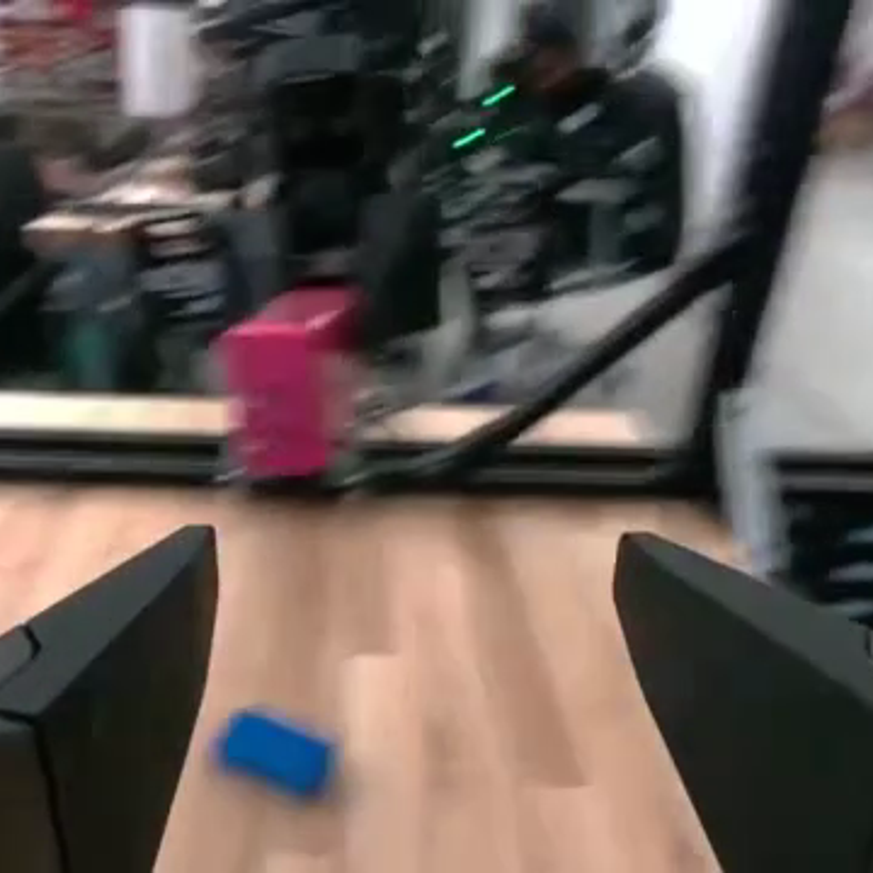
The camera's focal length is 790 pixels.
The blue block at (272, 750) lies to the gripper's left.
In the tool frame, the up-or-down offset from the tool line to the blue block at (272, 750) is 246 millimetres down.
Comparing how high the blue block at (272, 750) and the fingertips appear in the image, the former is lower.
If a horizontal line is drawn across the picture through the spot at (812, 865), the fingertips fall above it.
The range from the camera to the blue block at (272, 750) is 424 millimetres.
